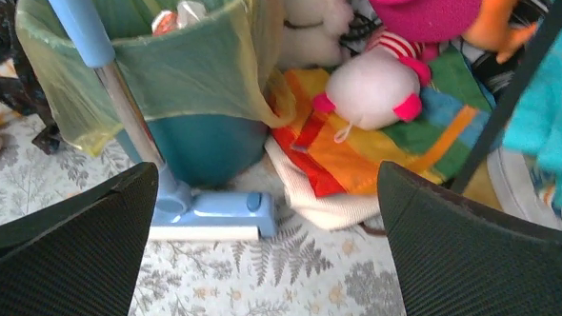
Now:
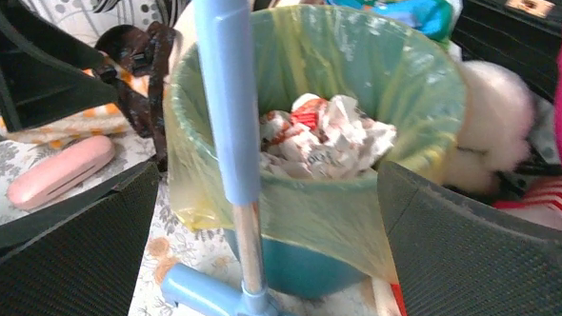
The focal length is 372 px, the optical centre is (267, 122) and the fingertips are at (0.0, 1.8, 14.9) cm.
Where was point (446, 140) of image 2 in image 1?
out of view
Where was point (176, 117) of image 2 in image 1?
[29, 33]
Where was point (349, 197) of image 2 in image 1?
[190, 41]
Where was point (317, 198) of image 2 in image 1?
[164, 48]
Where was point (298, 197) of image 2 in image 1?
[150, 53]
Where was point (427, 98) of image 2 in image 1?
out of view
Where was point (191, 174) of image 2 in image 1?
[69, 94]
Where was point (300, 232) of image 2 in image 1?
[173, 99]
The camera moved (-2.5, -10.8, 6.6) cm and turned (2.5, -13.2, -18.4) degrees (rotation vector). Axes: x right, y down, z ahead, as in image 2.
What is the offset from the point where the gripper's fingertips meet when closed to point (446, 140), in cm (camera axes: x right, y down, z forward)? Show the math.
Same point in image 1: out of view, so can't triangulate
Depth: about 25.9 cm
Right of the camera = (x - centre x) * depth / focal length = (446 - 267) * 25.9 / 372 = 12.5 cm
Down from the camera = (y - centre y) * depth / focal length = (140 - 122) * 25.9 / 372 = 1.3 cm
Offset = (right, down, depth) - fingertips = (12.5, 1.3, 25.9) - (0.0, 1.8, 14.9) = (12.5, -0.5, 11.0) cm
Between the fingers? no
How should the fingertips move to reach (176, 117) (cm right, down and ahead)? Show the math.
Same point in image 1: (29, 33)
Lens distortion: small
Without the rotation = (29, 33) rotated by (-2.5, 13.2, 18.4) degrees = (169, 8)
Parallax in y = 8 - 117 = -109 px
Pixels from centre = 8 - 122 = -114 px
Depth = (focal length * move down - pixels from centre * move ahead) / parallax = (372 * (-10.8) - (-114) * 6.6) / (-109) = (-4017.6 - (-752.4)) / (-109) = -3265.2 / (-109) = 30.0 cm
Right of the camera = (x - centre x) * depth / focal length = (176 - 267) * 30.0 / 372 = -7.3 cm
Down from the camera = (y - centre y) * depth / focal length = (117 - 122) * 30.0 / 372 = -0.4 cm
Offset = (right, down, depth) - fingertips = (-7.3, -0.4, 30.0) - (0.0, 1.8, 14.9) = (-7.3, -2.2, 15.1) cm
Between the fingers? no
